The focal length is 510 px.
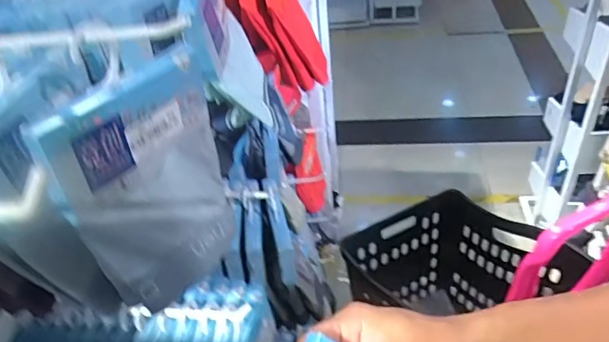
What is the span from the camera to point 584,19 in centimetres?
148.0

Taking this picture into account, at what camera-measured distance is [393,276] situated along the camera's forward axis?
5.268 feet

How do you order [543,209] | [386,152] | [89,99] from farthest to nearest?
[386,152]
[543,209]
[89,99]

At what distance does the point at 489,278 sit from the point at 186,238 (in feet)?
4.108

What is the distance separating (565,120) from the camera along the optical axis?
1.682 meters

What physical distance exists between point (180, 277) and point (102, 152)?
0.385 ft

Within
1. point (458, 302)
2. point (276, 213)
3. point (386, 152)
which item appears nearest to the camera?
point (276, 213)

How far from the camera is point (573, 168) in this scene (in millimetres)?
1697

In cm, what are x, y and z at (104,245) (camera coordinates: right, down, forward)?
(-13.0, 4.9, 33.0)

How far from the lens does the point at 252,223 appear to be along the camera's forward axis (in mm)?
627

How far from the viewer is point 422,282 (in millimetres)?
1645

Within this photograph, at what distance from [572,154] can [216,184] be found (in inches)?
62.81

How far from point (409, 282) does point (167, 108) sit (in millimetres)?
1417

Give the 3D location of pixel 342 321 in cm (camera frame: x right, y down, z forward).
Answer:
(2.6, 10.4, 35.0)

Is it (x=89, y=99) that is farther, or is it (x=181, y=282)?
(x=181, y=282)

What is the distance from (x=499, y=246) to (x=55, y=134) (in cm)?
124.9

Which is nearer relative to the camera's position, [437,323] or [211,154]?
[437,323]

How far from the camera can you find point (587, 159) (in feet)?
5.422

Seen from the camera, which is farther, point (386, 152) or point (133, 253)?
point (386, 152)

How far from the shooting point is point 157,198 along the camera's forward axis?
355 mm

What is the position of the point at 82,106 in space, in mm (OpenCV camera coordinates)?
(-128, -37, 291)

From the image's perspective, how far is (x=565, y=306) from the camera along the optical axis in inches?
14.70

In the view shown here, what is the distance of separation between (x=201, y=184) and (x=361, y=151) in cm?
223.3
